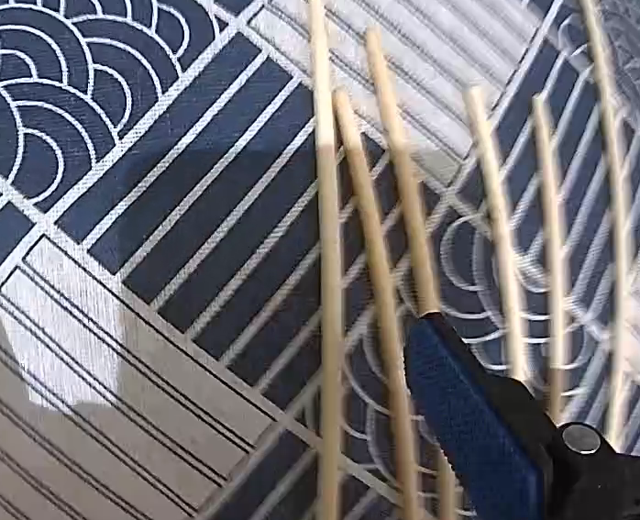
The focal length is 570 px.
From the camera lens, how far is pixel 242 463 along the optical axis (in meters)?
0.14

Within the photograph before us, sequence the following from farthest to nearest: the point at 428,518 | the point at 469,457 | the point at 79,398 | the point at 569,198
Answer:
the point at 569,198
the point at 428,518
the point at 79,398
the point at 469,457

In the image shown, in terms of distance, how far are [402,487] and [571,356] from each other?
0.07 m

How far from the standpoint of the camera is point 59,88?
0.13m

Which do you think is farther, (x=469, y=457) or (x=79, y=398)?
(x=79, y=398)

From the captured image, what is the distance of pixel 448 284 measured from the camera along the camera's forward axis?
15.5 centimetres

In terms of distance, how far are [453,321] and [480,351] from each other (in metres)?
0.01

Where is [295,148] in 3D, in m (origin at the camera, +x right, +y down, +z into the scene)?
(-0.006, -0.029, 0.146)

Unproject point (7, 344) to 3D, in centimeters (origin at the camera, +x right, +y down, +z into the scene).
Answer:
(-7.4, 2.3, 12.1)

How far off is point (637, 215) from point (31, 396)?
19.7 centimetres

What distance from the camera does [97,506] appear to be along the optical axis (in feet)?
0.41

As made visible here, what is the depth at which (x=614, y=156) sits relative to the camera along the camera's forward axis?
0.18m

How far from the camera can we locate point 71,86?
13.1cm

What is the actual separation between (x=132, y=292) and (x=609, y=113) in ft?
0.55

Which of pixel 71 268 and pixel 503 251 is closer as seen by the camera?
pixel 71 268

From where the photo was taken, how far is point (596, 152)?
177 millimetres

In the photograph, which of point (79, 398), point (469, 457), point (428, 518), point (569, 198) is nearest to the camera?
point (469, 457)

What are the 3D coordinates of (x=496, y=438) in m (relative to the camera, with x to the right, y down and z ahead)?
(0.030, 0.029, 0.086)

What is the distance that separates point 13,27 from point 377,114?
0.345ft

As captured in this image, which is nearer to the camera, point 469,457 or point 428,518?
point 469,457

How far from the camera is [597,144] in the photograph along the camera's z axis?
0.18 metres

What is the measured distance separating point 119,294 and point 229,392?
0.04 m

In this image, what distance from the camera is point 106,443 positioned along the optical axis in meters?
0.13
